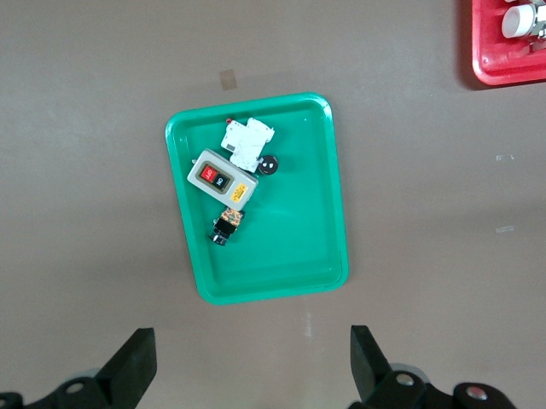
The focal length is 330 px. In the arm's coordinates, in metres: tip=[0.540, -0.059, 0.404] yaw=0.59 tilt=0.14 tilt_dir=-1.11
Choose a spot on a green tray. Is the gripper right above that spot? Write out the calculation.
Green tray: at (281, 247)
Where the gripper would land: (273, 189)
Error right in the picture ≈ 0.013 m
Error up in the picture ≈ -0.103 m
Picture right, in the arm's axes = (cos(yaw), sin(yaw)) = (cos(0.59), sin(0.59)) = (0.831, 0.556)
Picture up, in the arm's axes = (-sin(yaw), cos(yaw)) = (-0.556, 0.831)
Move = error right · picture right + error up · picture up = 0.013 · (0.831, 0.556) + (-0.103) · (-0.556, 0.831) = (0.068, -0.078) m
Target = tip + move = (0.540, -0.059) + (0.068, -0.078) = (0.608, -0.137) m
Distance to move = √(0.068² + (-0.078)²) = 0.103 m
Lined up (within 0.02 m)? 0.103 ≥ 0.02, so no
